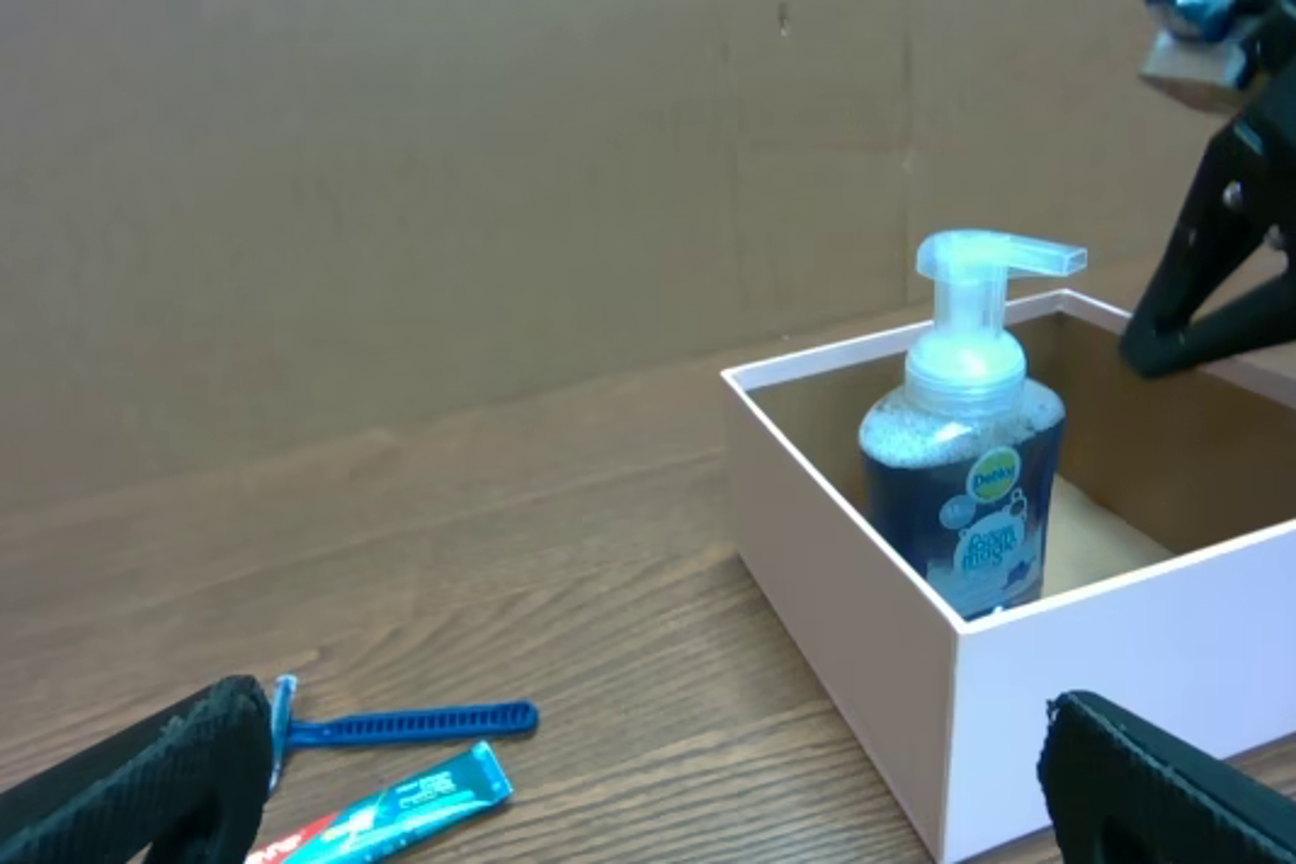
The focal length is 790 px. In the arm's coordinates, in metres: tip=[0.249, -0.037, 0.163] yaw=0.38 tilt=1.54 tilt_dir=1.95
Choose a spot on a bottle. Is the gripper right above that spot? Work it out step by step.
Bottle: at (969, 486)
Spot straight below the gripper: below the picture
Gap right in the picture ≈ 0.101 m
Gap up in the picture ≈ 0.173 m
Picture right, in the arm's axes = (cos(yaw), sin(yaw)) = (cos(0.38), sin(0.38)) = (0.929, 0.371)
Picture up, in the arm's axes = (-sin(yaw), cos(yaw)) = (-0.371, 0.929)
Move = gap right × picture right + gap up × picture up = 0.101 × (0.929, 0.371) + 0.173 × (-0.371, 0.929) = (0.030, 0.198) m
Goal = tip + move = (0.249, -0.037) + (0.030, 0.198) = (0.279, 0.161) m
Length of the move = √(0.030² + 0.198²) = 0.200 m
Lined up (within 0.02 m)? 0.200 ≥ 0.02, so no
